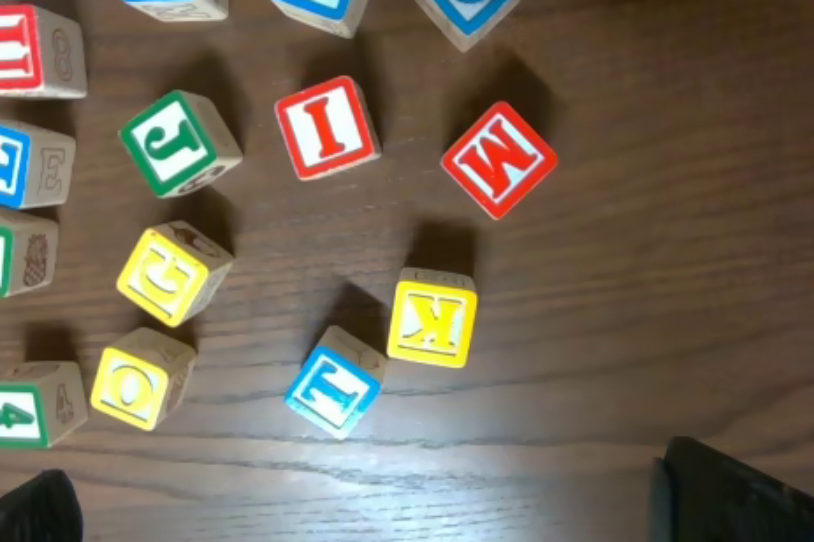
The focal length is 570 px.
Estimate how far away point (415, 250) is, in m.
0.239
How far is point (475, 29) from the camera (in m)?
0.189
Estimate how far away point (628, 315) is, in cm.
23.2
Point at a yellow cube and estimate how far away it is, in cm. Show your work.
Position in the image: (436, 298)
Endpoints: (394, 311), (474, 324)
Apparent size = sqrt((474 - 394)^2 + (324 - 311)^2) = 81 px
True size: about 3.0 cm
Distance = focal length * true size / apparent size = 570 * 3.0 / 81 = 21.1 cm
